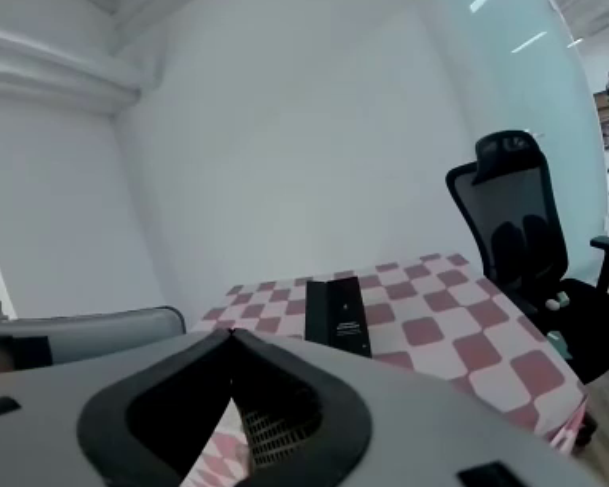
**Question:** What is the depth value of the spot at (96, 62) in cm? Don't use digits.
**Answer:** Seventy-four centimetres

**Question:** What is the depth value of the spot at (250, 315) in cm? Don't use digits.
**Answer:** Sixty-nine centimetres

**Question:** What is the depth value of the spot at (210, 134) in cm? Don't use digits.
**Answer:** One hundred twenty-eight centimetres

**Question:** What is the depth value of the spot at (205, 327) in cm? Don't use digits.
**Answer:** Sixty-six centimetres

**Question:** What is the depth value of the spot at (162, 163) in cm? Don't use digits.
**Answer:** One hundred thirty-five centimetres

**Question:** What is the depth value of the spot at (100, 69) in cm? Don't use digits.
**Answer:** Seventy-nine centimetres

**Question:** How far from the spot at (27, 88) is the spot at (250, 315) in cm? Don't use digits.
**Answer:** One hundred sixty centimetres

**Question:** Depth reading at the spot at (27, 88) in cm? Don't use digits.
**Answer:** Fifty-four centimetres

